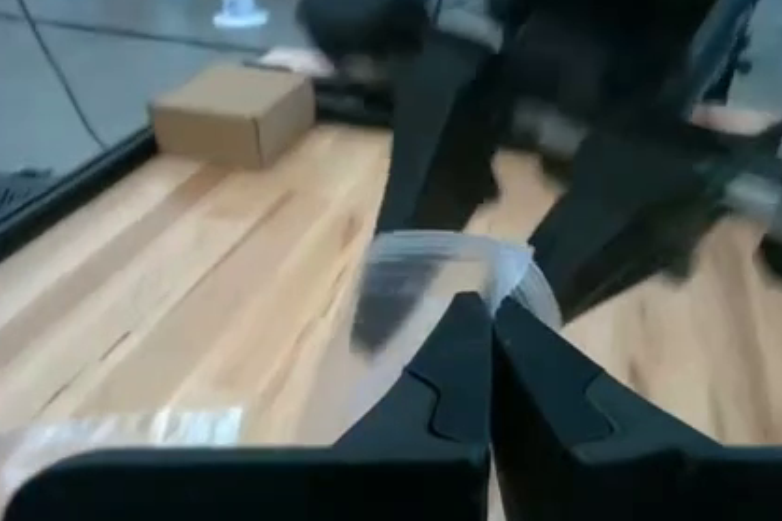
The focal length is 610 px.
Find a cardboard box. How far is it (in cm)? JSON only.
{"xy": [230, 120], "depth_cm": 50.2}
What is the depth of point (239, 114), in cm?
50.1
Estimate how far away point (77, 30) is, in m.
3.19
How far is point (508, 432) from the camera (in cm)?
8.0
